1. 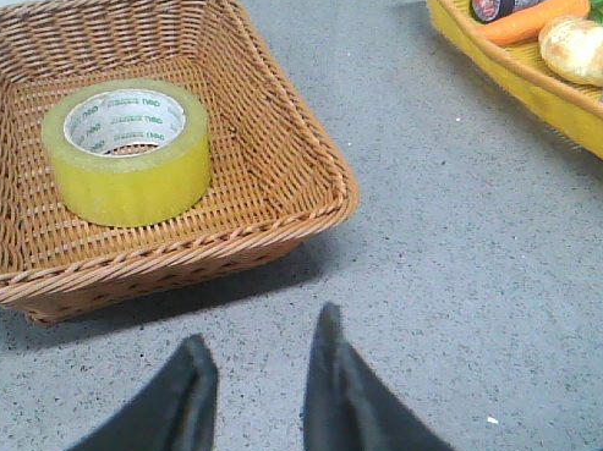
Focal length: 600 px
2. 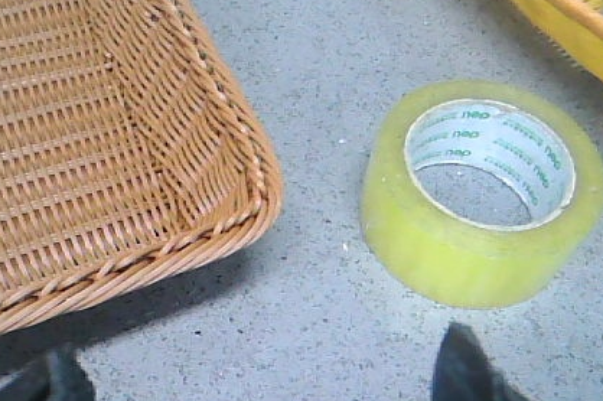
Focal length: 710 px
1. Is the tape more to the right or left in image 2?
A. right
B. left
A
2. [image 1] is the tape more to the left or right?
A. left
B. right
A
